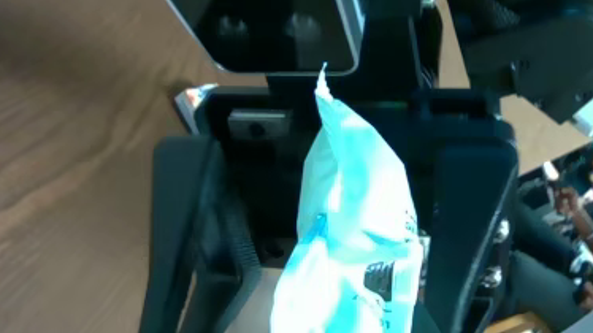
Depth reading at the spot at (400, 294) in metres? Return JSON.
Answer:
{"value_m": 0.080}
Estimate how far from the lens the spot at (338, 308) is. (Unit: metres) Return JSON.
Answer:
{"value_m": 0.079}
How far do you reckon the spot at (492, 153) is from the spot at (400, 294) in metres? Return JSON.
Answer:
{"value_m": 0.072}
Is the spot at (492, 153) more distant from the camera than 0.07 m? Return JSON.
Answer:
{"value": true}
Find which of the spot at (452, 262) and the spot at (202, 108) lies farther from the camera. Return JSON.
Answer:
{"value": "spot at (202, 108)"}
